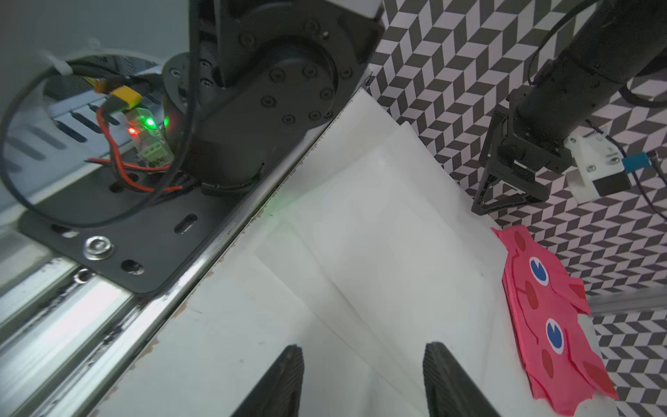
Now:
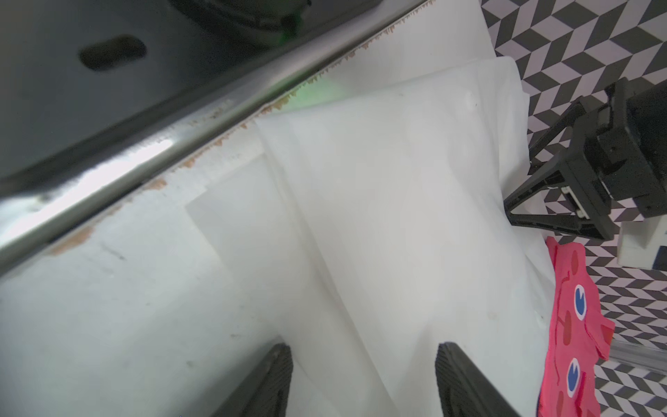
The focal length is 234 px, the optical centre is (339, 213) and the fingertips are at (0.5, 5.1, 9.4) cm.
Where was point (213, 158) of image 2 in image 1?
[246, 238]
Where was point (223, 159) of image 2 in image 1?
[254, 235]
